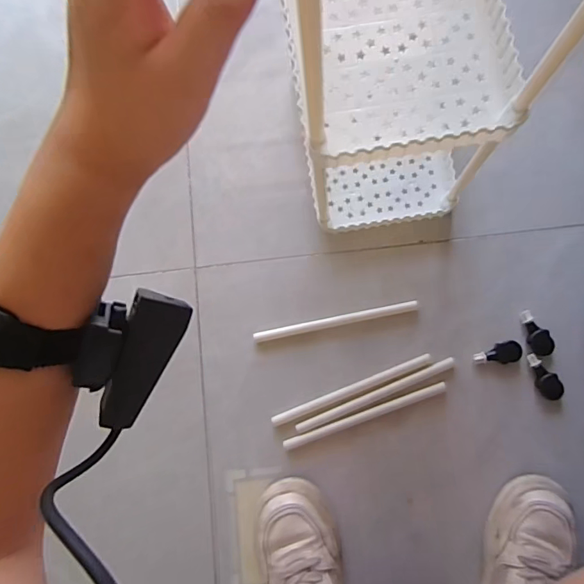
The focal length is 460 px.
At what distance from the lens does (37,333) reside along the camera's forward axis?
22.3 centimetres

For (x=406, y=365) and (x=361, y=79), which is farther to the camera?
(x=406, y=365)

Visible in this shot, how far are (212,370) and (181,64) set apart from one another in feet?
1.703

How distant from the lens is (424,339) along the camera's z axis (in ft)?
2.007

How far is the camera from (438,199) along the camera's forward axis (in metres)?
0.634

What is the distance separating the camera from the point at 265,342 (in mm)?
647

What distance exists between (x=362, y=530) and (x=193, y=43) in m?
0.605

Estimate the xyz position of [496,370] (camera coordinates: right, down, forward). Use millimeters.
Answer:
(274, 105, 596)

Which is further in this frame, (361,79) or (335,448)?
(335,448)

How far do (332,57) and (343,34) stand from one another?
0.026 metres

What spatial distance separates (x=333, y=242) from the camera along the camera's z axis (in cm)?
64.9

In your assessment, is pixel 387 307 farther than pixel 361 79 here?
Yes

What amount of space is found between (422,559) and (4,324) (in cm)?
58.0

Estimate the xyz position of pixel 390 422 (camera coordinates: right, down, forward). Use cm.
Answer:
(13.4, 17.6, 61.5)

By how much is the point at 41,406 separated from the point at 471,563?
0.567 metres

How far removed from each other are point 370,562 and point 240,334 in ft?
1.130

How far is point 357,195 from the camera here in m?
0.651

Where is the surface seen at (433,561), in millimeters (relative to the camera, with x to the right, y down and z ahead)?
(183, 347, 585)

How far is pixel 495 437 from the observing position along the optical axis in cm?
59.1

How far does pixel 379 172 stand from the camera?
0.650 meters

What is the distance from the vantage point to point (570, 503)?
21.87 inches
